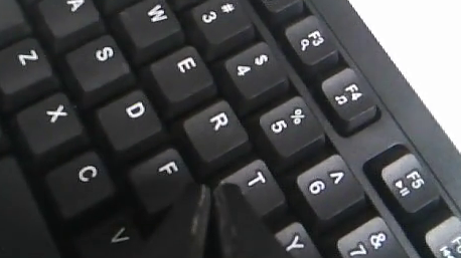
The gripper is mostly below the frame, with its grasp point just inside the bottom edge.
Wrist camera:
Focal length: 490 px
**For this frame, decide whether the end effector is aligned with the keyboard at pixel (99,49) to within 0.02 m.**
No

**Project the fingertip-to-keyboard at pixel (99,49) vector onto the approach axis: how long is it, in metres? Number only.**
0.04

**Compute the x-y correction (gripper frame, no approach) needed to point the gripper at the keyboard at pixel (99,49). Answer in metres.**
left by 0.03 and up by 0.04

